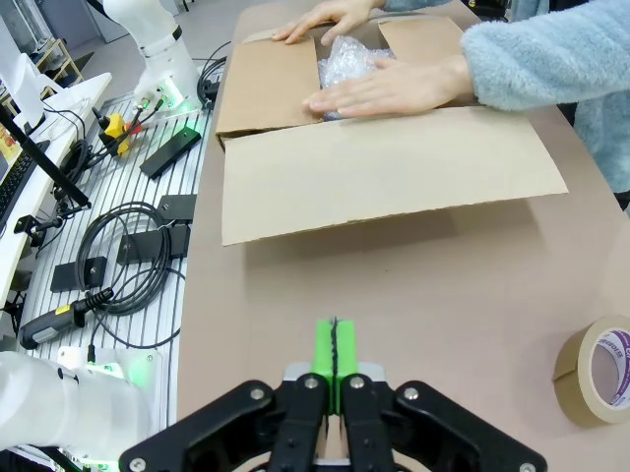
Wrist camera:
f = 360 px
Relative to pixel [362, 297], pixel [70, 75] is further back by 218.7 cm.
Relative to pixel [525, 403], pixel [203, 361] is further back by 7.0 cm.
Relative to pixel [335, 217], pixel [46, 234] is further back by 39.3 cm.
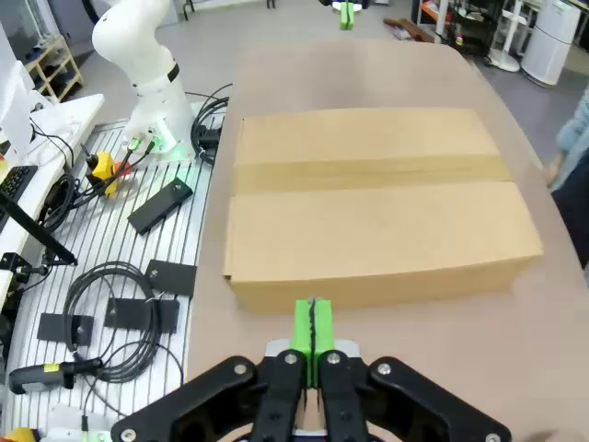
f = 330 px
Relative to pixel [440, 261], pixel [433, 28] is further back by 232.3 cm.
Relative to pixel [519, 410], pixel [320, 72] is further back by 38.2 cm.
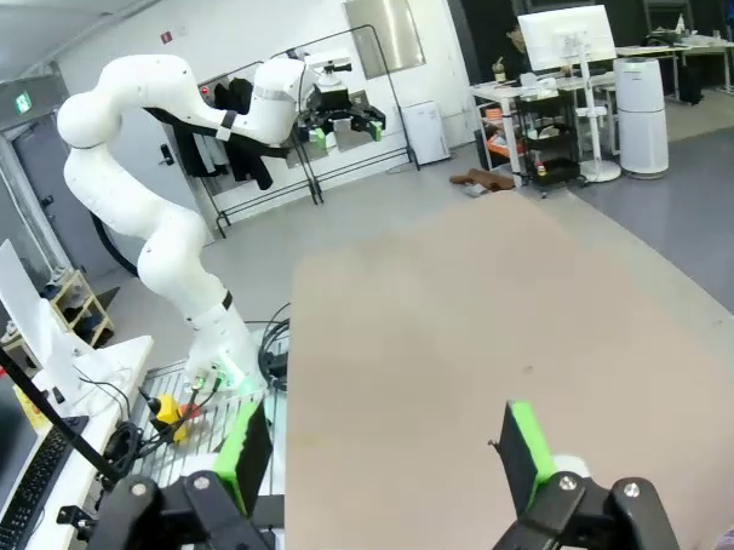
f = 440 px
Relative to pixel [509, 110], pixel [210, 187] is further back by 135.9 cm.
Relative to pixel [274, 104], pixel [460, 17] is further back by 290.6 cm.
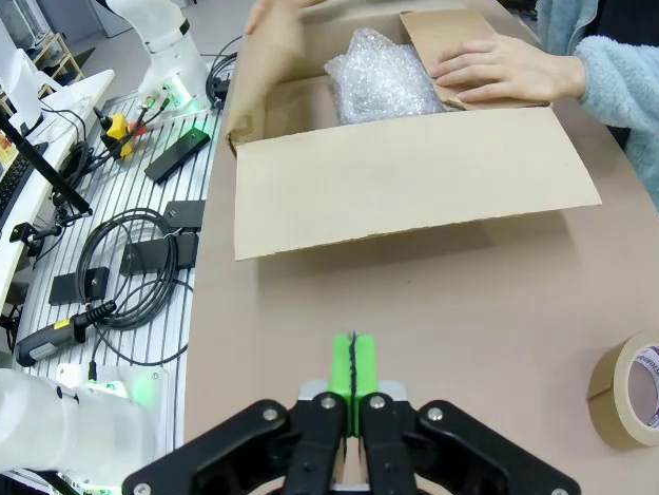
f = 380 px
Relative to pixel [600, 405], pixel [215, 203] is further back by 20.8 cm.
